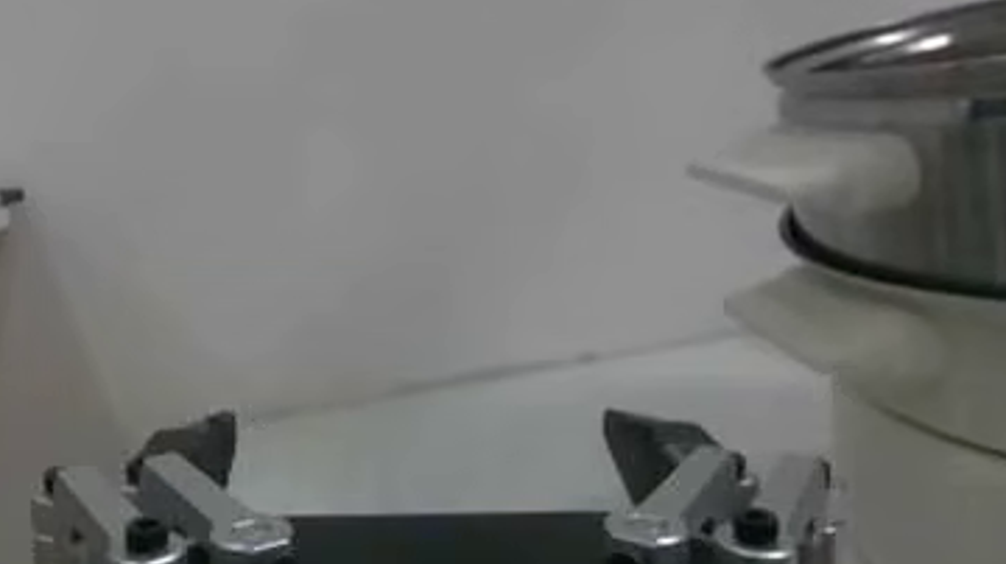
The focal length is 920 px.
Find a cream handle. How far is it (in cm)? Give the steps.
Location: (834, 174)
Edges: (694, 162), (917, 179)
Size in pixels = sqrt((917 - 694)**2 + (179 - 162)**2) = 224 px
Actual size ~ 7.8 cm
Depth = focal length * actual size / size in pixels = 920 * 7.8 / 224 = 32.0 cm
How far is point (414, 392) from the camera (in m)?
0.703
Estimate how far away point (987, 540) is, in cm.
29.7
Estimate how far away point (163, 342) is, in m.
0.730
